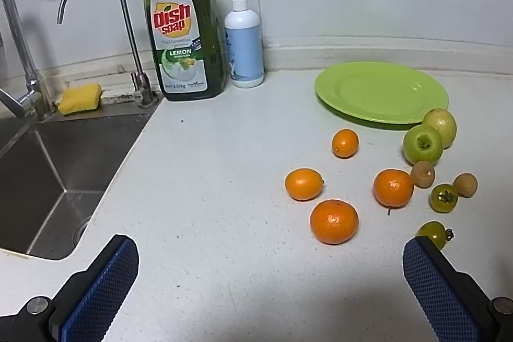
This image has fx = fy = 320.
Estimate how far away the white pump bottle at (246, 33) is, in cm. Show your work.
Actual span ≈ 6.1 cm
Edges: (225, 36), (261, 32)
Span in pixels = √((261 - 225)² + (36 - 32)²) = 36 px
Depth = focal length · actual span / span in pixels = 320 · 6.1 / 36 = 54.2 cm
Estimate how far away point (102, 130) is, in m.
0.581
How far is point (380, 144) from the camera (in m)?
0.405
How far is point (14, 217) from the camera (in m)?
0.503
